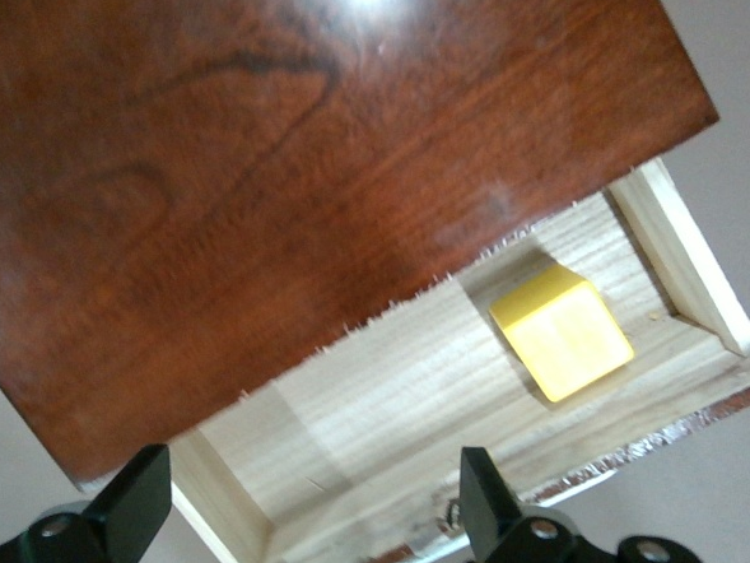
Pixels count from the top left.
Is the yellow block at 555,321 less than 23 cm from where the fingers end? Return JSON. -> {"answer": true}
